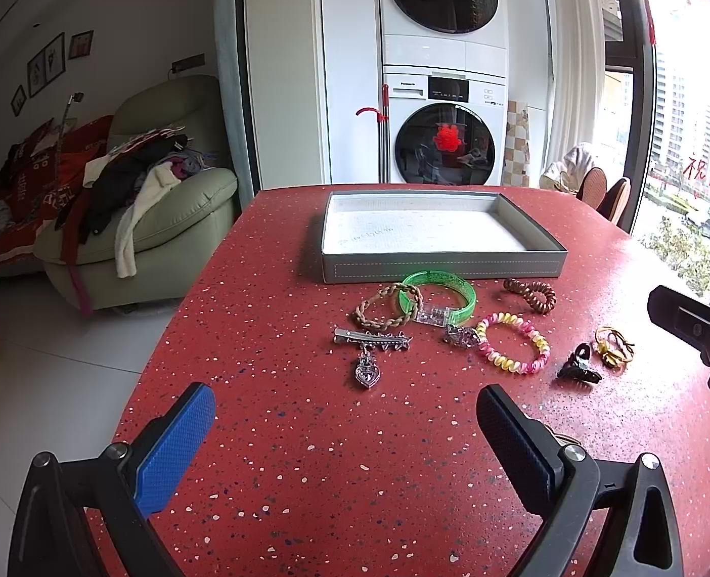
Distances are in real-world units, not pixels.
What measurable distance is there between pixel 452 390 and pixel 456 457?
54 millimetres

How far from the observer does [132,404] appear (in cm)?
19.4

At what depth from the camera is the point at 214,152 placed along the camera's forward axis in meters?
1.23

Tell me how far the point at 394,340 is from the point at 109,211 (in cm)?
113.5

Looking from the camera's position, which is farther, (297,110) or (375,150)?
(375,150)

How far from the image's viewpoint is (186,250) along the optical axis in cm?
96.2

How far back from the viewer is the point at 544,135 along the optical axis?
1370mm

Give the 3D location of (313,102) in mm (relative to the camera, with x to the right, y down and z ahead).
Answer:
(-147, -683, 992)

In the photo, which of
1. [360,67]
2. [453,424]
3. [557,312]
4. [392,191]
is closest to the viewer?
[453,424]

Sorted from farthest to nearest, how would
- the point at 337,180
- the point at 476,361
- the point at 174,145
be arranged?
the point at 337,180 > the point at 174,145 > the point at 476,361

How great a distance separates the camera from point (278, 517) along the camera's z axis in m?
0.14

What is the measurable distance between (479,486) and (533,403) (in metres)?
0.08

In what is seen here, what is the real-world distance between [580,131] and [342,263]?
1405 millimetres

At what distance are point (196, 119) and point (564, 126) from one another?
1739mm

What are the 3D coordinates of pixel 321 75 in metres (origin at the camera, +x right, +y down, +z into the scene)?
(-0.127, -0.872, 1.055)

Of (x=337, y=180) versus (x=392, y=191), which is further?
(x=337, y=180)

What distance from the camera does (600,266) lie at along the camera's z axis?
0.35m

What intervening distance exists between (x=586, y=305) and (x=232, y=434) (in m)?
0.37

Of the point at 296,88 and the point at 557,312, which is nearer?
the point at 557,312

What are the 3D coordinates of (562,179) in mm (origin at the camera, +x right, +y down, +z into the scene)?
(842, -443, 1008)

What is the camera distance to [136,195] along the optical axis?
89.2 centimetres

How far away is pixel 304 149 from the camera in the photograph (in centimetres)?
110.0

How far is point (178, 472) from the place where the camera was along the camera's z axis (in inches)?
2.78
